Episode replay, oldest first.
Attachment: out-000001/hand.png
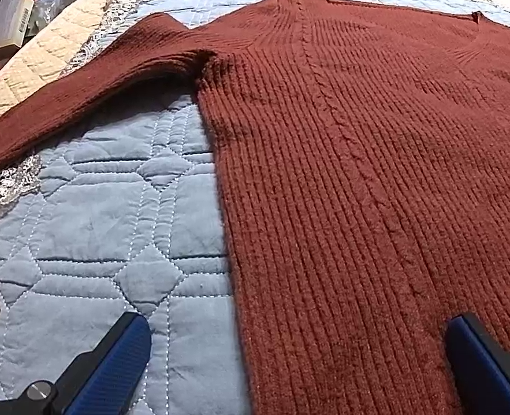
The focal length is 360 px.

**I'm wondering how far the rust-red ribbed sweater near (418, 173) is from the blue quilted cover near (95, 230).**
0.143 m

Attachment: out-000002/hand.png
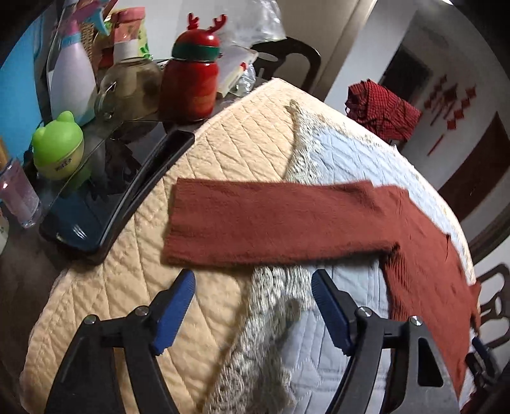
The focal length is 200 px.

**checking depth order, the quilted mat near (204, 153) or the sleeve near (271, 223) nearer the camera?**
the sleeve

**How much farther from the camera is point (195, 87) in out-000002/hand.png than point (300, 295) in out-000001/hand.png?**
0.082 m

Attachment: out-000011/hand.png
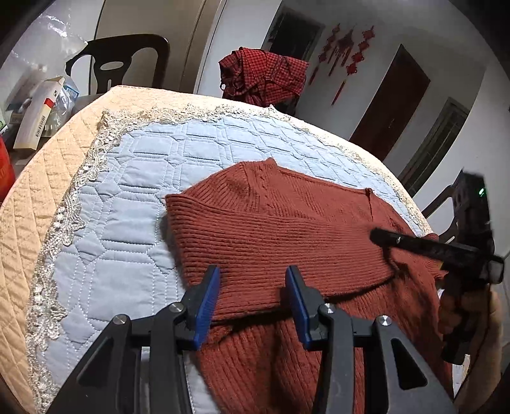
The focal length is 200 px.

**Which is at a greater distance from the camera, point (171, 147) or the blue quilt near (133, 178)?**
point (171, 147)

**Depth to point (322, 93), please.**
2.331 m

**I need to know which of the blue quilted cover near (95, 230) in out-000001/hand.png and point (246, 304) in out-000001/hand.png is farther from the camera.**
the blue quilted cover near (95, 230) in out-000001/hand.png

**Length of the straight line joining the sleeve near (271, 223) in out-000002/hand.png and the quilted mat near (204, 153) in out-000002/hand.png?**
0.106 m

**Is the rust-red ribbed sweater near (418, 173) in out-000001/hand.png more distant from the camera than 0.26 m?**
no

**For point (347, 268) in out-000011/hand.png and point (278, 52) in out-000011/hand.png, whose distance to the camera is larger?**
point (278, 52) in out-000011/hand.png

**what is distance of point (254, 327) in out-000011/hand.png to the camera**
0.109 m

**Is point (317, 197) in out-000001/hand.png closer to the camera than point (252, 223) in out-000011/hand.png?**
yes

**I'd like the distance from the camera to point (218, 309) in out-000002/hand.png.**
0.109 m

